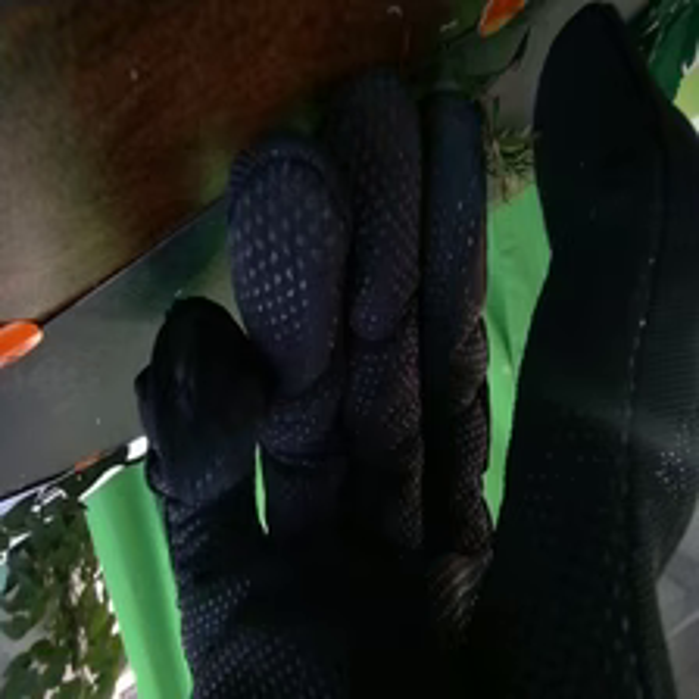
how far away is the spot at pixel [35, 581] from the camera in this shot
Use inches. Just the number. 96.4
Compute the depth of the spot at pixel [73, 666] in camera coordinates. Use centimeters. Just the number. 249.2
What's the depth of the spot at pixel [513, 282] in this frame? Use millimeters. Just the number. 1341
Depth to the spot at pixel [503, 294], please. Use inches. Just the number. 52.6
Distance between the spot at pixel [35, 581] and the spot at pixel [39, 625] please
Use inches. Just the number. 6.7
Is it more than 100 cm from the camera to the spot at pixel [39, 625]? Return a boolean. true
